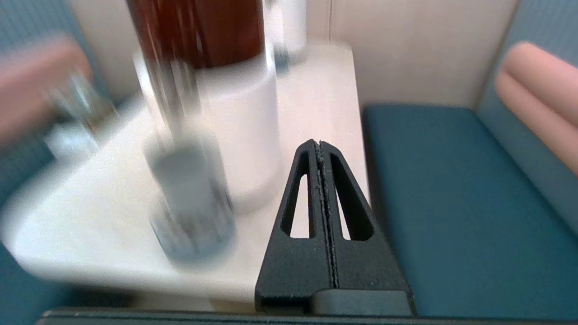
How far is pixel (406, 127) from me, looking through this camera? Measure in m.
1.186 m
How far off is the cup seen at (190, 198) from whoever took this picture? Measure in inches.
15.9 in
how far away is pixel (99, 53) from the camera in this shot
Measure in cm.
145.0 cm
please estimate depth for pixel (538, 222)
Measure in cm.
79.8 cm
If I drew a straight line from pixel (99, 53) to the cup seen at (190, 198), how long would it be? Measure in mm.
1454 mm
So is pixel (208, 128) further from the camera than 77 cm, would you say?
no
